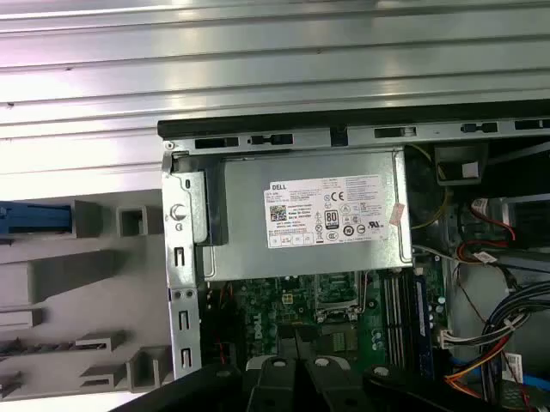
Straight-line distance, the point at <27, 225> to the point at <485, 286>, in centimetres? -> They're about 45.8 centimetres apart.
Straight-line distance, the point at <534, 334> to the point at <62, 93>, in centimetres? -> They're about 59.9 centimetres apart.
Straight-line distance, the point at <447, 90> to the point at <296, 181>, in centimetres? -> They're about 27.8 centimetres apart.
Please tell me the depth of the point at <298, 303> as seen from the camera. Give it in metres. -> 0.357 metres or so.
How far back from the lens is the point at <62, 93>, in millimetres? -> Roughly 381 millimetres from the viewpoint.
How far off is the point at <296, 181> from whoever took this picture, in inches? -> 8.7 inches from the camera.
